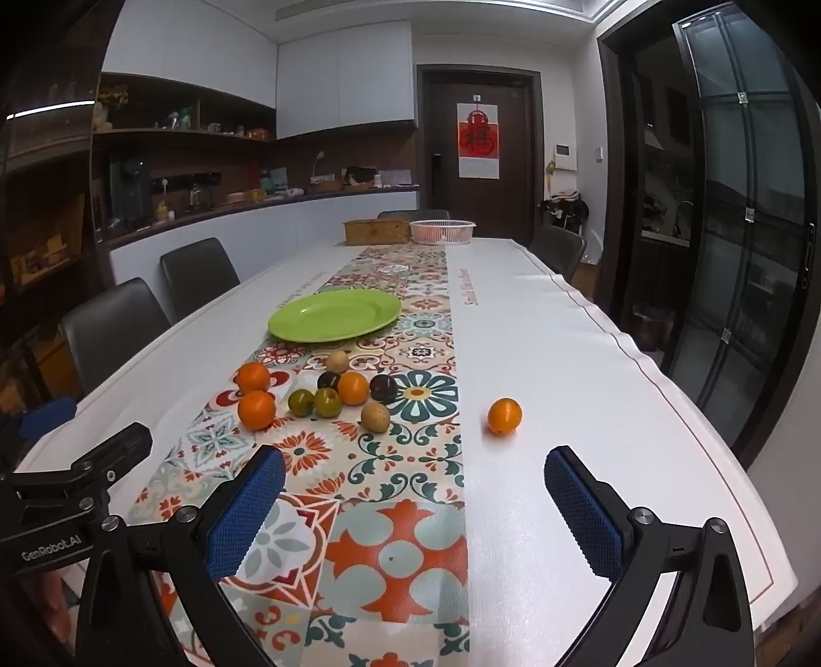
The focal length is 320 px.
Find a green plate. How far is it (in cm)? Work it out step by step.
Position in the image: (337, 313)
Edge pixels: (267, 328), (400, 303)
Size in pixels = √((400 - 267)² + (328 - 303)²) = 135 px
Physical size ≈ 22.0 cm
Distance from the camera = focal length · physical size / size in pixels = 320 · 22.0 / 135 = 52.1 cm
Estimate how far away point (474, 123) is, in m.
2.046
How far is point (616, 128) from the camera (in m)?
1.289
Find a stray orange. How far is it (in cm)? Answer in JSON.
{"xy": [257, 406], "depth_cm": 27.2}
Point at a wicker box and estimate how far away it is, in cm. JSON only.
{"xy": [380, 230], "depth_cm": 117.9}
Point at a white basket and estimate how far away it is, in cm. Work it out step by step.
Position in the image: (429, 232)
Edge pixels: (411, 232), (472, 232)
Size in pixels = 472 - 411 = 61 px
Physical size ≈ 23.6 cm
Distance from the camera = focal length · physical size / size in pixels = 320 · 23.6 / 61 = 123.8 cm
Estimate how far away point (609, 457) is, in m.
0.234
